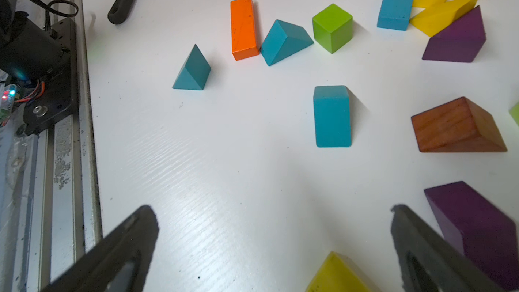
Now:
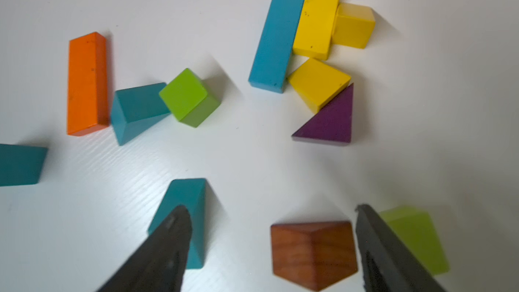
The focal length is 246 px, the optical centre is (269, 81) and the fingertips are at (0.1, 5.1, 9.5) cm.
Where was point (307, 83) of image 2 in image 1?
[430, 19]
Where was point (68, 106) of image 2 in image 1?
[232, 37]
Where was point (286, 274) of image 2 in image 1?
[436, 142]
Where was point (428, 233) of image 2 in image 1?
out of view
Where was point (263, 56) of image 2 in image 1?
[389, 2]
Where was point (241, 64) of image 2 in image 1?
[367, 11]
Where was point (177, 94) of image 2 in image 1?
[325, 18]
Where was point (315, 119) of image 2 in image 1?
[449, 28]
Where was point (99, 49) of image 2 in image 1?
[252, 6]
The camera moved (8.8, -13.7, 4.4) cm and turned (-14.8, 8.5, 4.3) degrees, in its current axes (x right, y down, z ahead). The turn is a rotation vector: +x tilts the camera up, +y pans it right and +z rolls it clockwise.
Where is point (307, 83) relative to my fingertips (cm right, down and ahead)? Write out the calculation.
Match in image 1: (430, 19)
Lens distortion: small
Without the rotation = (430, 19) rotated by (14.8, -8.5, -4.3) degrees = (389, -58)
Shift in y = -58 − 83 = -141 px
Pixels from centre = -58 − 81 = -139 px
Depth = (focal length × move down − pixels from centre × move ahead) ÷ shift = (246 × (-13.7) − (-139) × 4.4) ÷ (-141) = (-3370.2 − (-611.6)) ÷ (-141) = -2758.6 ÷ (-141) = 19.6 cm
Right of the camera = (x − centre x) × depth ÷ focal length = (307 − 269) × 19.6 ÷ 246 = 3.0 cm
Down from the camera = (y − centre y) × depth ÷ focal length = (83 − 81) × 19.6 ÷ 246 = 0.2 cm
From the fingertips = (right, down, depth) − fingertips = (3.0, 0.2, 19.6) − (0.1, 5.1, 9.5) = (2.9, -4.9, 10.1) cm
Would the fingertips close on that exact spot? no
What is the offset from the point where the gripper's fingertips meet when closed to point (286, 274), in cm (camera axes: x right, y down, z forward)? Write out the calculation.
Match in image 1: (436, 142)
Lens distortion: small
Without the rotation = (436, 142) rotated by (14.8, -8.5, -4.3) degrees = (386, 65)
Shift in y = 65 − 274 = -209 px
Pixels from centre = 65 − 81 = -16 px
Depth = (focal length × move down − pixels from centre × move ahead) ÷ shift = (246 × (-13.7) − (-16) × 4.4) ÷ (-209) = (-3370.2 − (-70.4)) ÷ (-209) = -3299.8 ÷ (-209) = 15.8 cm
Right of the camera ≈ 1.1 cm
Down from the camera ≈ 11.6 cm
From the fingertips = (right, down, depth) − fingertips = (1.1, 11.6, 15.8) − (0.1, 5.1, 9.5) = (1.0, 6.5, 6.3) cm
Would the fingertips close on that exact spot? no
